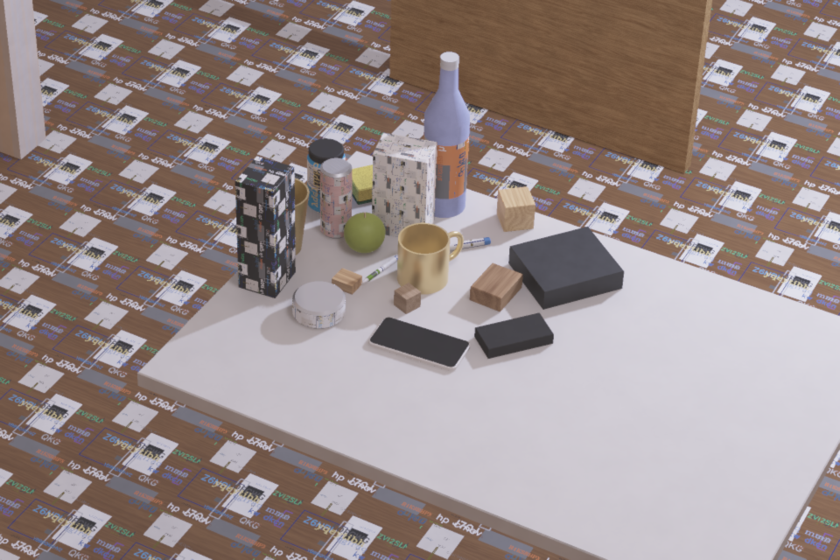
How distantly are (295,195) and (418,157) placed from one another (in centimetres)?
21.8

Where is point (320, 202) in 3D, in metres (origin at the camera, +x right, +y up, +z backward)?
(-0.165, 0.129, -3.579)

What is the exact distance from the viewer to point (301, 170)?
5207 mm

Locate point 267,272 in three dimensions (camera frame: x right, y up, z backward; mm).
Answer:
(-245, 12, -3453)

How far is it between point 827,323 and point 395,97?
7.153 ft

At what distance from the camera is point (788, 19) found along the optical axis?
5802 mm

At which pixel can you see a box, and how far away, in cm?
[566, 267], 350.5 cm

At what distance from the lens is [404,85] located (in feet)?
18.06

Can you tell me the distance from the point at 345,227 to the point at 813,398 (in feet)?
2.67

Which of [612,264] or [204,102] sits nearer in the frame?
[612,264]

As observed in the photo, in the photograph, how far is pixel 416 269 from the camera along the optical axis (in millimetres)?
3470

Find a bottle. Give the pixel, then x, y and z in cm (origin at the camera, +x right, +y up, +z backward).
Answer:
(449,139), at (4.9, 23.2, -355.8)

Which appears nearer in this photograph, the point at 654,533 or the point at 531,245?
the point at 654,533

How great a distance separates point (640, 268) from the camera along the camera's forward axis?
3.57 metres

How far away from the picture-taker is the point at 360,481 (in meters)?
4.38

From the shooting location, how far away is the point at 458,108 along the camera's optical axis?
3540 mm

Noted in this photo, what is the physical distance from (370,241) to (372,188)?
0.521 ft

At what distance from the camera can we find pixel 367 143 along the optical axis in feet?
17.40
